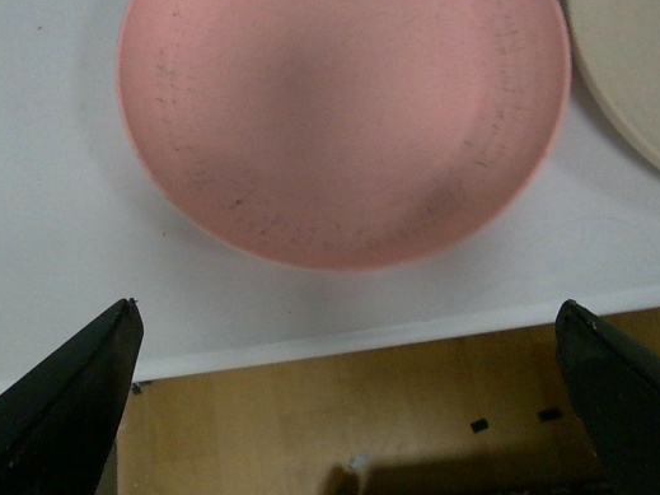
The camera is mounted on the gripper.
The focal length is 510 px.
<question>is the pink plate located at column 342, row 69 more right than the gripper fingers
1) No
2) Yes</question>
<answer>2</answer>
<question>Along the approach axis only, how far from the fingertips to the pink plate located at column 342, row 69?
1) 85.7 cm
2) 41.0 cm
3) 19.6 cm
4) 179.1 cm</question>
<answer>3</answer>
